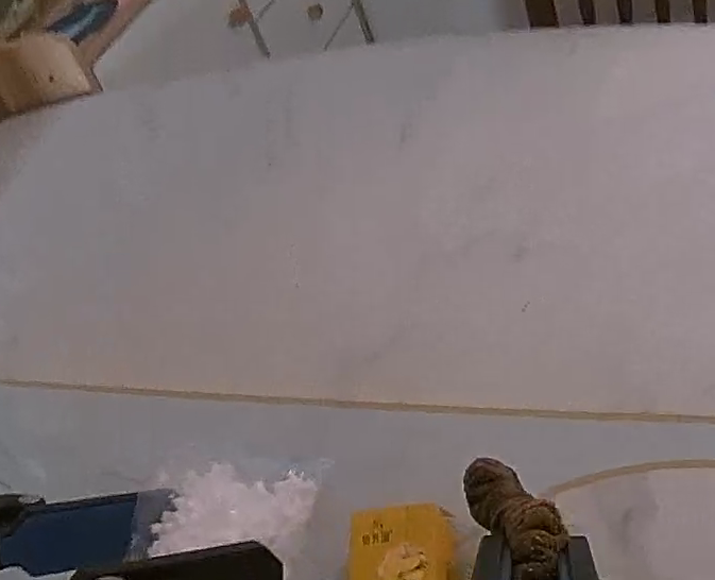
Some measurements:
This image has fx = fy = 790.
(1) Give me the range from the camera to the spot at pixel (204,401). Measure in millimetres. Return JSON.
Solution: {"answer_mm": 392}
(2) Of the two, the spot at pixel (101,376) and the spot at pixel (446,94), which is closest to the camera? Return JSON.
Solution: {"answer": "spot at pixel (101,376)"}
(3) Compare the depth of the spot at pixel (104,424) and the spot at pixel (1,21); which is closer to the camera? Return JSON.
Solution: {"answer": "spot at pixel (104,424)"}
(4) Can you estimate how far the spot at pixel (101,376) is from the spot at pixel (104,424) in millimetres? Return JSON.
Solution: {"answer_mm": 35}
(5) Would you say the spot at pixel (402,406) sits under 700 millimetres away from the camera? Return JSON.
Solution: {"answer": true}
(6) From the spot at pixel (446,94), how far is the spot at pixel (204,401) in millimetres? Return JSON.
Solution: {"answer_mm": 248}
